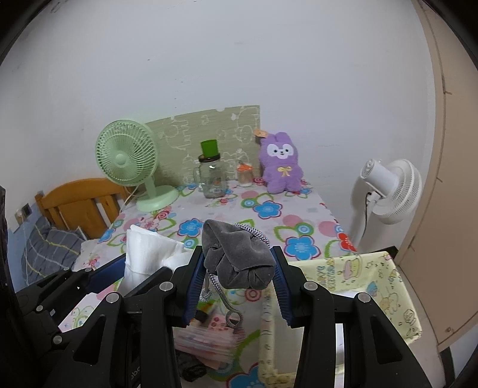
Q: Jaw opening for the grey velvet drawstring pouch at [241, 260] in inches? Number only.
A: 1.7
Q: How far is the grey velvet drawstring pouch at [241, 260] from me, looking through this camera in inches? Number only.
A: 3.7
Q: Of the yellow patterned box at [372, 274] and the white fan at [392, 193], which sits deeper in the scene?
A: white fan
